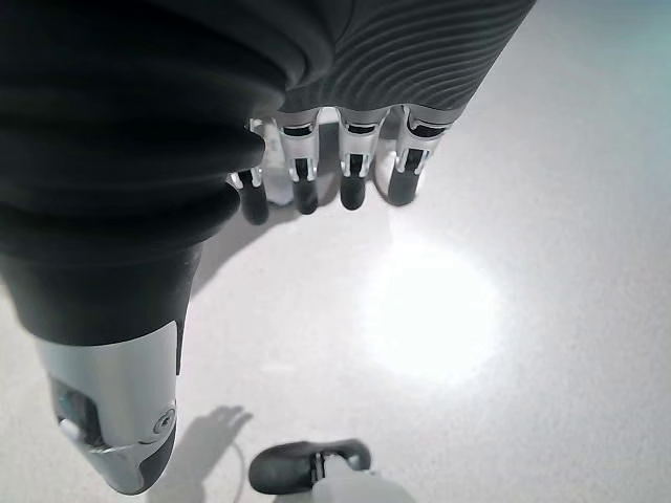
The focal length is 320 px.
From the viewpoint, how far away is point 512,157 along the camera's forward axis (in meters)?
0.617

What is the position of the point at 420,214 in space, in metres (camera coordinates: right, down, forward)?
(0.167, -0.075, 0.588)

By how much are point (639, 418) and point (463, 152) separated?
50.9cm

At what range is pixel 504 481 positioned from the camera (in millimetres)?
469

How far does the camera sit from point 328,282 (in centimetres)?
56.5

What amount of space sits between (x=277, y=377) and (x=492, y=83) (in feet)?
2.350

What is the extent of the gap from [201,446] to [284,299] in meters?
0.258

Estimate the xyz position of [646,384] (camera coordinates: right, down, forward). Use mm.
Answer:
(486, 197, 490)

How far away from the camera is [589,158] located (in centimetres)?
61.1

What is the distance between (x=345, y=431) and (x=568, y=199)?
0.562 meters

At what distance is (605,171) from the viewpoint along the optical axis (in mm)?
601

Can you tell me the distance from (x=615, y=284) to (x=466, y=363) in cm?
29.0

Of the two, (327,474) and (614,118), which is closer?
(327,474)

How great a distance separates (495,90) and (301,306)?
1.942 feet

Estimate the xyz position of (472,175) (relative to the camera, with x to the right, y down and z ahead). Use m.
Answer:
(0.269, -0.151, 0.607)

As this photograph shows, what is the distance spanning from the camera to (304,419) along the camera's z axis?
0.506 m

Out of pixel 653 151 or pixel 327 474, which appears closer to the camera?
pixel 327 474

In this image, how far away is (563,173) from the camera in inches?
23.75

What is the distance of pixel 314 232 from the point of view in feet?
1.942

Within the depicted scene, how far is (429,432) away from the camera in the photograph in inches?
19.23

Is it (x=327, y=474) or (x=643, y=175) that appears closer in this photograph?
(x=327, y=474)
